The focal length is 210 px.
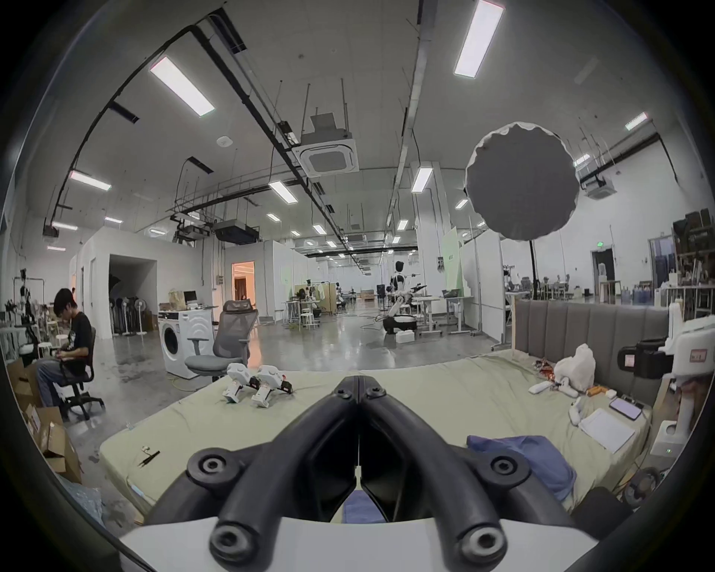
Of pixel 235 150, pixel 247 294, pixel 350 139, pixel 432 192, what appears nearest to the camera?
pixel 350 139

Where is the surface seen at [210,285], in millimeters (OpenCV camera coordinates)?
(-5252, -34, 6350)

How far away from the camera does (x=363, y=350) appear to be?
11.385ft

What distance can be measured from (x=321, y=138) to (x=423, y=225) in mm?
4316

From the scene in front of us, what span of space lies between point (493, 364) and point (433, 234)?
5.683 meters

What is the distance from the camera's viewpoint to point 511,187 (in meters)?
1.037

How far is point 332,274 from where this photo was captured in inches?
315.27

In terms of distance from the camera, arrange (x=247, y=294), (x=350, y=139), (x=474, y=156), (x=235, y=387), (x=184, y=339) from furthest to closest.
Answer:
(x=247, y=294), (x=350, y=139), (x=184, y=339), (x=474, y=156), (x=235, y=387)

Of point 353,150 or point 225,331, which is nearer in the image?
point 225,331

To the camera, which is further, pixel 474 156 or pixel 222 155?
pixel 222 155

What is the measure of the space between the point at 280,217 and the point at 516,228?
26.860 feet

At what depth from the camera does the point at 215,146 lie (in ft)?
13.603

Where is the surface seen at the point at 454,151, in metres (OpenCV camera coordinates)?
(2.890, -4.064, 5.066)

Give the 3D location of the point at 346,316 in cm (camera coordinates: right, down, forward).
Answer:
(-40.9, 105.8, 738.8)

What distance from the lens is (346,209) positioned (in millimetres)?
8351

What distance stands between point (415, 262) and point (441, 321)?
298.9 centimetres

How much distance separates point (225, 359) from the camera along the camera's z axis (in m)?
1.619

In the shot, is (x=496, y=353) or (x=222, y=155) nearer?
(x=496, y=353)

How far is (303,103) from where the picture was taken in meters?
3.454

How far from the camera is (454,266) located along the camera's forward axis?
4108 millimetres

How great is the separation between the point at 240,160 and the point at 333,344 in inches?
230.43

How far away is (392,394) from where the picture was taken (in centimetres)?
91.2

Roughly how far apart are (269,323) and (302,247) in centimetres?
324.4
